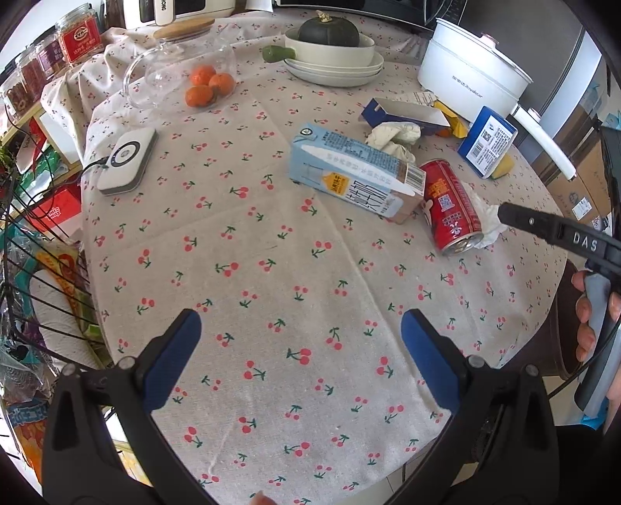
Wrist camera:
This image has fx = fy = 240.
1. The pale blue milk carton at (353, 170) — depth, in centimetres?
18 cm
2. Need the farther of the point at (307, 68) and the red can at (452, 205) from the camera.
the point at (307, 68)
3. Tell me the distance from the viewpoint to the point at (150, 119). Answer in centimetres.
26 cm
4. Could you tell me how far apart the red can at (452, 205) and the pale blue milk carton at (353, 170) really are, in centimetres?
10 cm
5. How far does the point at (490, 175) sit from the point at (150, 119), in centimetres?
50 cm
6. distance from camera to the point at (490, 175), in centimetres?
26 cm
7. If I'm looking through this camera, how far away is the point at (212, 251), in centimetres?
19 cm
